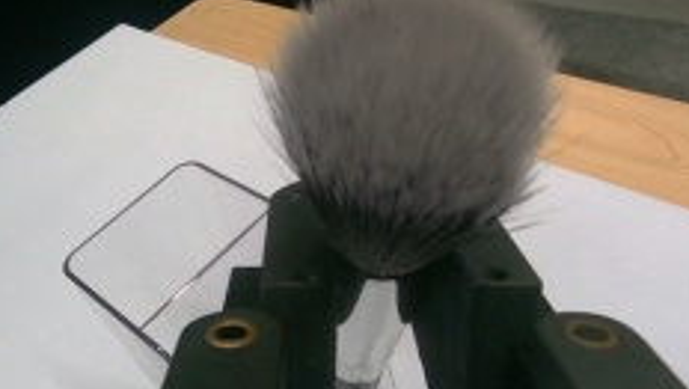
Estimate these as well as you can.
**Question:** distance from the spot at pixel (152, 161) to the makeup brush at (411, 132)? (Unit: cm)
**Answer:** 36.5 centimetres

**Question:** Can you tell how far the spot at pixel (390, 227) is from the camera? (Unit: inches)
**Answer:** 3.1 inches

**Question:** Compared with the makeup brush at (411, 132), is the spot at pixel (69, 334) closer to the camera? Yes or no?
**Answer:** no

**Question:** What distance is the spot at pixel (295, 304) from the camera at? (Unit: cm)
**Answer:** 7.7 centimetres

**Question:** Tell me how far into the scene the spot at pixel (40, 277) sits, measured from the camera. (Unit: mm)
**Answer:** 355 millimetres

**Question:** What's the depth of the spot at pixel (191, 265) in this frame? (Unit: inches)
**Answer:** 9.7 inches

